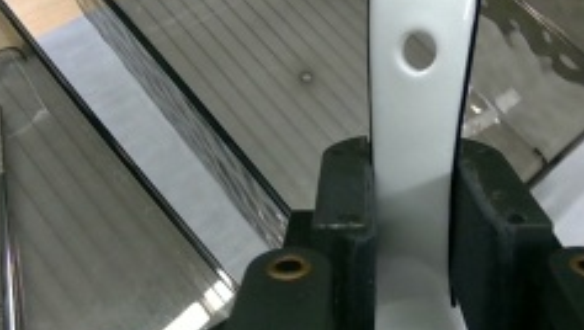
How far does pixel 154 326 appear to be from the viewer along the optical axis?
247mm

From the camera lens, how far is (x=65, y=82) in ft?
0.703

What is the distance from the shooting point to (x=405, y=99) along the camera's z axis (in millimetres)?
84

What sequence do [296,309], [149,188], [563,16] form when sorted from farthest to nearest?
[563,16]
[149,188]
[296,309]

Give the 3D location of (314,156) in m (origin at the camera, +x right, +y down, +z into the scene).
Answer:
(0.013, -0.005, 0.285)

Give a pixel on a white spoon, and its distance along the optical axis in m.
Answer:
(422,82), 0.082 m

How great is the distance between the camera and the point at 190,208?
0.274m

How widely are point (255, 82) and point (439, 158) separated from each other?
0.752 ft

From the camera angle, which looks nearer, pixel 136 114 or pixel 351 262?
pixel 351 262

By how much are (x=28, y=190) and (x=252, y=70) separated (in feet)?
0.418

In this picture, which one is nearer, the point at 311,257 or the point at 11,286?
the point at 311,257

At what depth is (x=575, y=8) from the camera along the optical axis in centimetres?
27.7

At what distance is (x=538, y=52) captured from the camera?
0.247m

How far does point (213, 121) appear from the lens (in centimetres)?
20.8

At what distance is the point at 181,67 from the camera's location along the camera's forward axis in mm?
310

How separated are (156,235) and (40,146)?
78 millimetres

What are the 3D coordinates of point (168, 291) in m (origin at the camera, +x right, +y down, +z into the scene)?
(-0.054, 0.057, 0.253)
